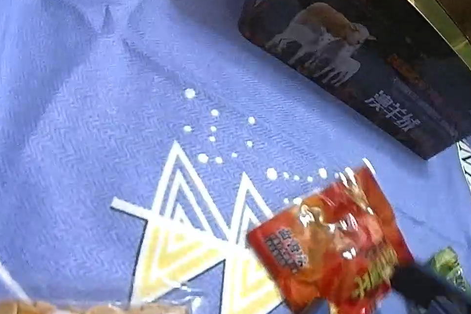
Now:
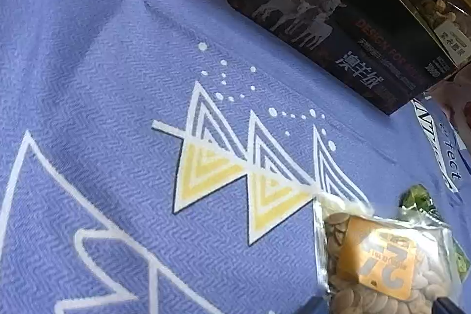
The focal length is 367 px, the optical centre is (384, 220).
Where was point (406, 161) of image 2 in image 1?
[439, 217]
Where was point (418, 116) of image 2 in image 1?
[461, 158]
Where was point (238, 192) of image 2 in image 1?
[210, 283]
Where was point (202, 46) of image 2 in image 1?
[189, 93]
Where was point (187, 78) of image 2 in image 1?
[163, 137]
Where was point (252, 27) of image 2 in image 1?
[264, 61]
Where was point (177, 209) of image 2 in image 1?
[132, 310]
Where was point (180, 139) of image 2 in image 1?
[144, 221]
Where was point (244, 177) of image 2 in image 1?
[221, 263]
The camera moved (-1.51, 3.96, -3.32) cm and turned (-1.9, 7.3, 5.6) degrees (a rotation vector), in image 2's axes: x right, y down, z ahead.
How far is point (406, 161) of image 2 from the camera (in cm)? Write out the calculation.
Match in image 1: (439, 217)
Lens distortion: small
With the camera's turn undone = (439, 217) rotated by (1.9, -7.3, -5.6) degrees = (391, 202)
Disparity in y = 202 − 161 = 41 px
Pixels from centre = 202 − 220 = -18 px
Depth = (focal length × move down − pixels from centre × move ahead) ÷ disparity = (367 × 3.96 − (-18) × (-3.32)) ÷ 41 = (1453.32 − 59.76) ÷ 41 = 1393.56 ÷ 41 = 34.0 cm
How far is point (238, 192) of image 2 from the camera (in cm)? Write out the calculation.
Match in image 1: (210, 283)
Lens distortion: too large to triangulate
Depth ≈ 15.3 cm
